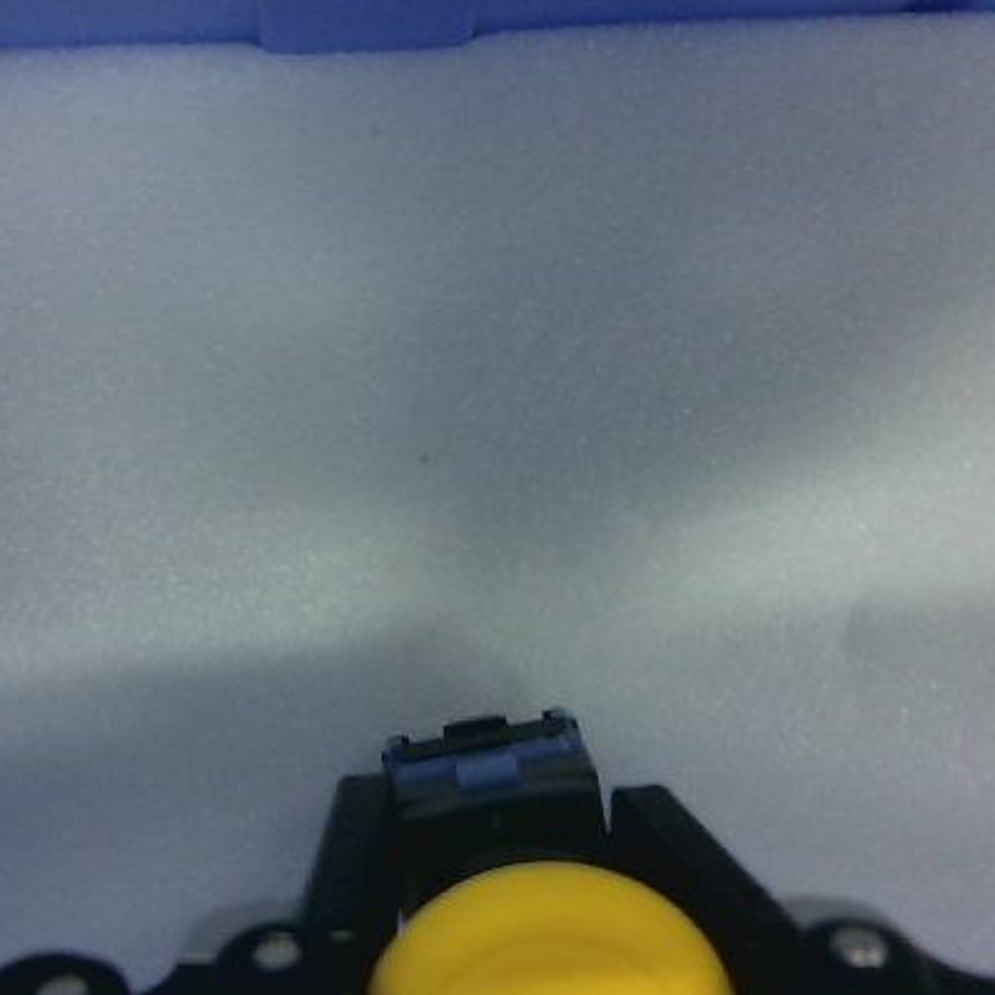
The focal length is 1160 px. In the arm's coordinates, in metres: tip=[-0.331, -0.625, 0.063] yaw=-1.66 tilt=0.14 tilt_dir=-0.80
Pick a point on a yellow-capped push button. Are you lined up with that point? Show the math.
Yellow-capped push button: pixel (547, 966)
Spot straight below the gripper: (473, 770)
Offset right in the picture ≈ -0.005 m (measured in the arm's xy plane; from this camera angle, the point appears right of the landing spot)
Offset up in the picture ≈ 0.008 m (measured in the arm's xy plane; from this camera angle, the point appears below the landing spot)
Picture right, in the arm's axes = (cos(yaw), sin(yaw)) = (cos(-1.66), sin(-1.66)) = (-0.089, -0.996)
Picture up, in the arm's axes = (-sin(yaw), cos(yaw)) = (0.996, -0.089)
Move = offset right × picture right + offset up × picture up = -0.005 × (-0.089, -0.996) + 0.008 × (0.996, -0.089) = (0.008, 0.004) m
Target = tip + move = (-0.331, -0.625) + (0.008, 0.004) = (-0.323, -0.621) m
Length of the move = √(0.008² + 0.004²) = 0.009 m
Lined up (within 0.02 m)? 0.009 < 0.02, so yes
